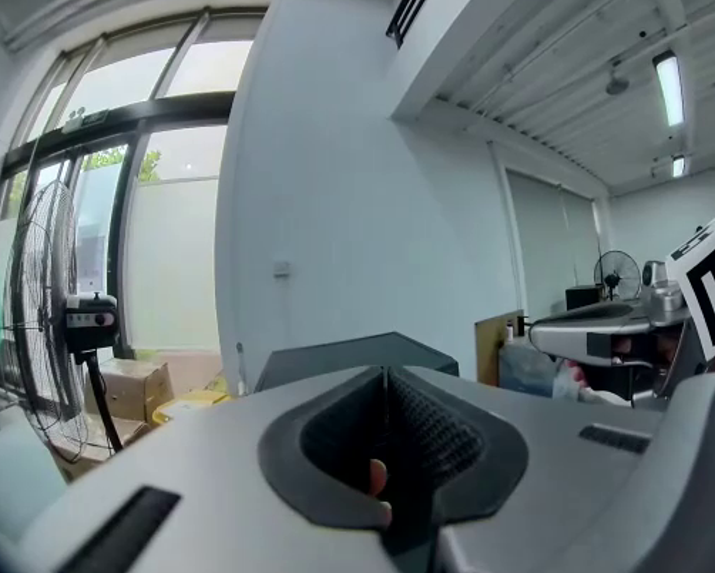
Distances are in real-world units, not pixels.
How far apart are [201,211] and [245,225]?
0.576 m

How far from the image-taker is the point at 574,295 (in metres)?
1.930

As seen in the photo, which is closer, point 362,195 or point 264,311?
point 264,311

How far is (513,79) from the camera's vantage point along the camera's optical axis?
1042mm

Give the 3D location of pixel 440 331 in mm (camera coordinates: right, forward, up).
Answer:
(624, 1566, -353)

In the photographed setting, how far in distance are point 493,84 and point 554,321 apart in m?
2.294

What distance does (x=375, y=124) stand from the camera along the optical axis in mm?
1433

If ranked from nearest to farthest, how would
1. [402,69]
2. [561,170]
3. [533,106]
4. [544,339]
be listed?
[544,339] < [402,69] < [533,106] < [561,170]

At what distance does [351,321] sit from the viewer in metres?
1.401

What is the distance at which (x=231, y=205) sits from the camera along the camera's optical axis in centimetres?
120.4

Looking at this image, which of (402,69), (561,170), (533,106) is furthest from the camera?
(561,170)

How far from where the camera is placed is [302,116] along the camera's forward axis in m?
1.297

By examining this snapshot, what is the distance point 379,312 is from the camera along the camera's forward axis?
4.743 feet

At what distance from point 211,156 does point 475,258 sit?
237.4 cm

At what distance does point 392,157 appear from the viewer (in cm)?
146.9

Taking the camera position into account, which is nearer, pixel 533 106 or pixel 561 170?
pixel 533 106

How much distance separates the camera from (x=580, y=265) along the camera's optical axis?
253.6cm

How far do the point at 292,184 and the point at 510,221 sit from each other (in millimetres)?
2016

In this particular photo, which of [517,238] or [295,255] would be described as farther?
[517,238]

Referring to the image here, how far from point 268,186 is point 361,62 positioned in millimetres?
1551

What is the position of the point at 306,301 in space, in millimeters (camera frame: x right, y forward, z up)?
(-311, 1334, -94)

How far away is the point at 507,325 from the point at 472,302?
1.406ft

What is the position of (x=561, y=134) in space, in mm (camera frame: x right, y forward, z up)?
(2546, 1588, 1852)
